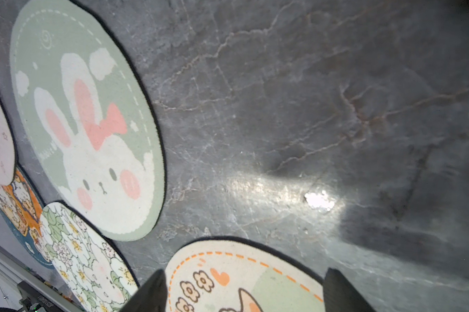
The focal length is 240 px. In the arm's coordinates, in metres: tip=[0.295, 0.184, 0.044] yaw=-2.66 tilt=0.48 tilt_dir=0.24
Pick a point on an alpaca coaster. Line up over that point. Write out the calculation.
Alpaca coaster: pixel (234, 310)
Where the gripper would land: (273, 235)
Error right in the image ≈ -0.024 m
Error up in the image ≈ -0.066 m
Image right, in the arm's axes = (cos(yaw), sin(yaw)) = (cos(-2.66), sin(-2.66)) = (-0.886, -0.463)
Image up, in the arm's axes = (-sin(yaw), cos(yaw)) = (0.463, -0.886)
Move = error right · image right + error up · image up = -0.024 · (-0.886, -0.463) + (-0.066) · (0.463, -0.886) = (-0.009, 0.070) m
Target = tip + move = (0.295, 0.184) + (-0.009, 0.070) = (0.286, 0.254) m
Distance to move = √((-0.009)² + 0.070²) = 0.071 m
Lined up to begin with (within 0.02 m)? 0.071 ≥ 0.02, so no
